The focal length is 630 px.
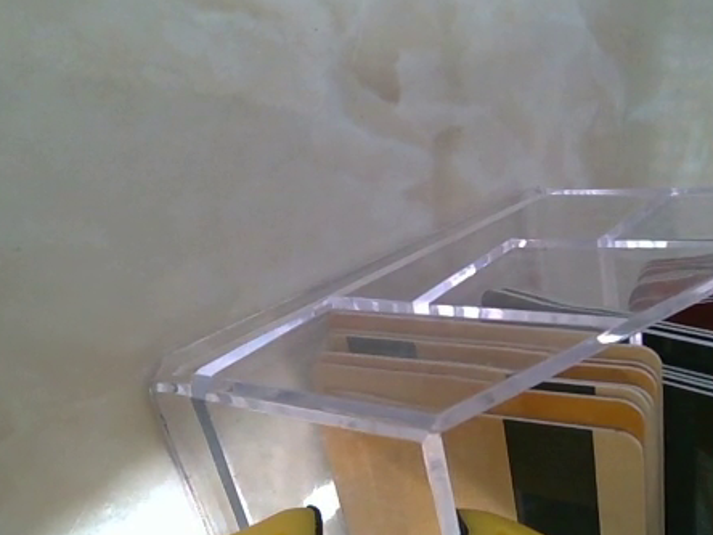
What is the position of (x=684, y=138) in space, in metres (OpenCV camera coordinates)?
(0.100, -0.039, 0.190)

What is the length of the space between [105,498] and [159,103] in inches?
2.38

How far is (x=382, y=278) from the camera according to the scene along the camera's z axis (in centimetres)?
12.0

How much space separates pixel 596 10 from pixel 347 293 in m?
0.097

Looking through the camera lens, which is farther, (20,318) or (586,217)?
(586,217)

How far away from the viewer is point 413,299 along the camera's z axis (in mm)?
116

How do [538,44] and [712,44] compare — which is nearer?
[538,44]

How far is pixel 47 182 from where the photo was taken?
0.283 feet

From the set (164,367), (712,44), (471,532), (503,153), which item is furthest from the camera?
(712,44)

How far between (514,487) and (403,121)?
6.9 cm

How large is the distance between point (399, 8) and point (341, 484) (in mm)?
89

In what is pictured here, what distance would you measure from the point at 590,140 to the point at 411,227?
0.206 ft

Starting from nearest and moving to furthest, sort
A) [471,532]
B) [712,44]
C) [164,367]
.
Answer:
[471,532] < [164,367] < [712,44]

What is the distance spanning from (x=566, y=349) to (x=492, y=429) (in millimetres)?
18

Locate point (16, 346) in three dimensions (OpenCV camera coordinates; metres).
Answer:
(-0.046, 0.011, 0.086)

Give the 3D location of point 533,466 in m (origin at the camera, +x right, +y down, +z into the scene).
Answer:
(0.027, 0.030, 0.092)

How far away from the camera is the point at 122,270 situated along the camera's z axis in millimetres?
94

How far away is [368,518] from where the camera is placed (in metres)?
0.112

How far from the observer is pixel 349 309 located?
0.369 ft

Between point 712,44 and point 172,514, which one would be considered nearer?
point 172,514

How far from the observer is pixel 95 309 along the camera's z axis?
92mm

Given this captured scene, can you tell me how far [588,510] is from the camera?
3.56 inches

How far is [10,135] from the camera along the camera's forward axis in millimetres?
83
